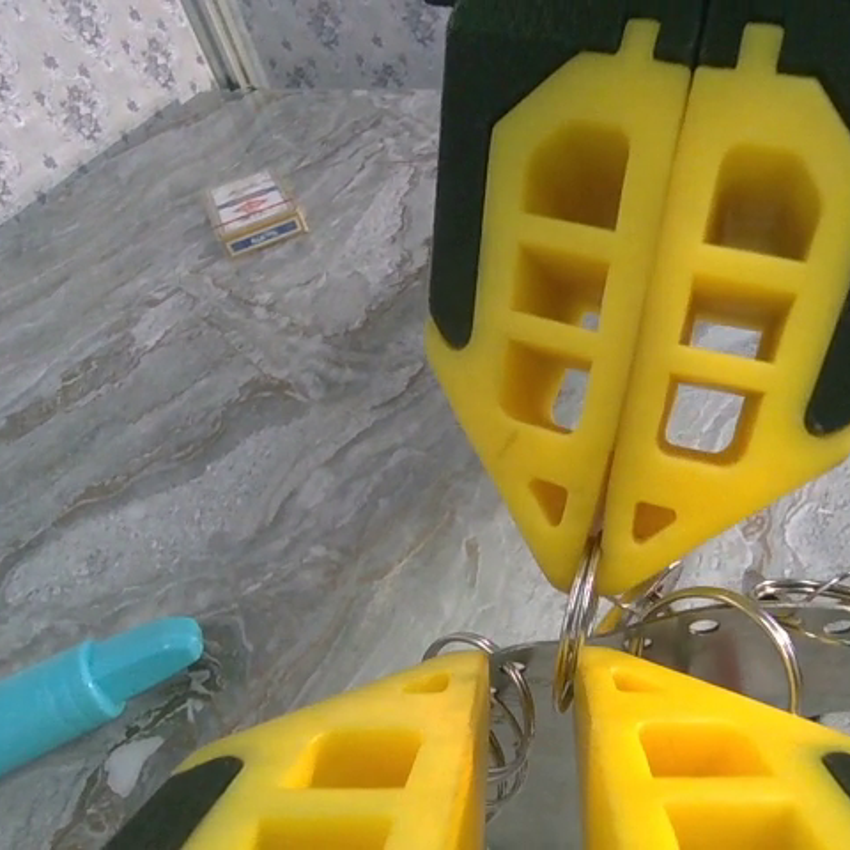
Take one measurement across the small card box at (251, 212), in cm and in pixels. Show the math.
Real size ≈ 6.0 cm
Edges: (213, 226), (293, 198)
Size in the image = sqrt((293 - 213)^2 + (226 - 198)^2) = 85 px
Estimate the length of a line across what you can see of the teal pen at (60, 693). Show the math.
Real size ≈ 3.1 cm
Edges: (44, 661), (81, 736)
Size in the image = sqrt((81 - 44)^2 + (736 - 661)^2) = 84 px
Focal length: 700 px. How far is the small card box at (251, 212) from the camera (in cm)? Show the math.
Distance = focal length * real size / size in the image = 700 * 6.0 / 85 = 49.4 cm
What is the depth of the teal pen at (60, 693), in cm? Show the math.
Distance = focal length * real size / size in the image = 700 * 3.1 / 84 = 25.8 cm
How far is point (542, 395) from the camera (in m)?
0.100
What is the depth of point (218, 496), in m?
0.341
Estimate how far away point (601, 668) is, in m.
0.082
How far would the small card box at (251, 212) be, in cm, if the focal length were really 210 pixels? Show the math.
Distance = focal length * real size / size in the image = 210 * 6.0 / 85 = 14.8 cm
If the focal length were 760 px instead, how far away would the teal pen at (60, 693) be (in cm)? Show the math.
Distance = focal length * real size / size in the image = 760 * 3.1 / 84 = 28.0 cm
